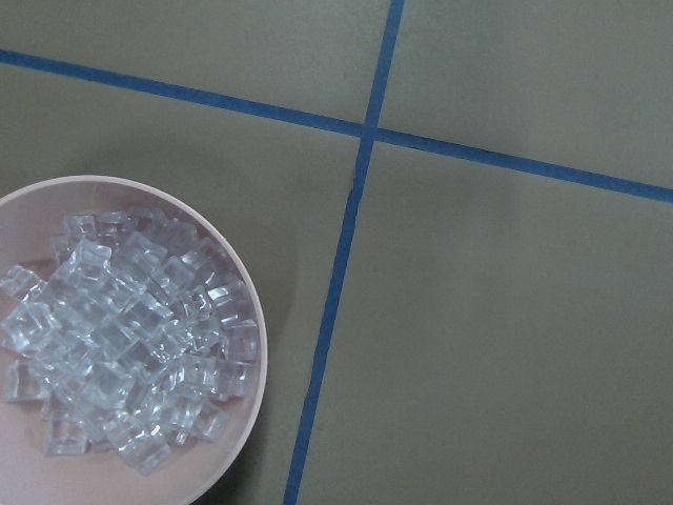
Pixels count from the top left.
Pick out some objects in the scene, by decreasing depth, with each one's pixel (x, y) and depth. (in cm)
clear plastic cube: [62, 438], 32.0 cm
clear plastic cube: [211, 421], 32.0 cm
clear plastic cube: [20, 385], 31.9 cm
clear plastic cube: [231, 379], 31.9 cm
clear plastic cube: [174, 410], 31.8 cm
clear plastic cube: [145, 452], 31.8 cm
clear plastic cube: [20, 283], 31.6 cm
clear plastic cube: [141, 361], 31.5 cm
clear plastic cube: [74, 225], 31.5 cm
clear plastic cube: [107, 386], 31.5 cm
clear plastic cube: [145, 314], 31.5 cm
clear plastic cube: [196, 302], 31.5 cm
clear plastic cube: [114, 338], 31.4 cm
clear plastic cube: [172, 277], 31.4 cm
clear plastic cube: [243, 342], 31.3 cm
clear plastic cube: [138, 256], 31.1 cm
clear plastic cube: [27, 327], 30.9 cm
pink bowl: [31, 215], 29.4 cm

